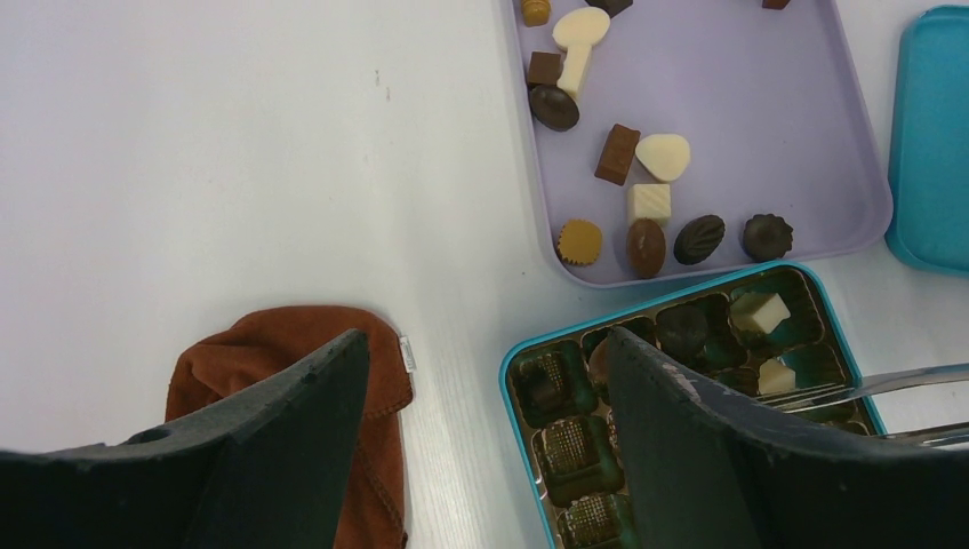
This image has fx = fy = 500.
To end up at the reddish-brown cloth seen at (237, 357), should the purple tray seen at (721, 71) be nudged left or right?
left
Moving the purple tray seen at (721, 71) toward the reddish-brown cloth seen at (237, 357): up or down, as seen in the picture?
down
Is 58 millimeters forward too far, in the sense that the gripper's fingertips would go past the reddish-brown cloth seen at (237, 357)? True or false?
false
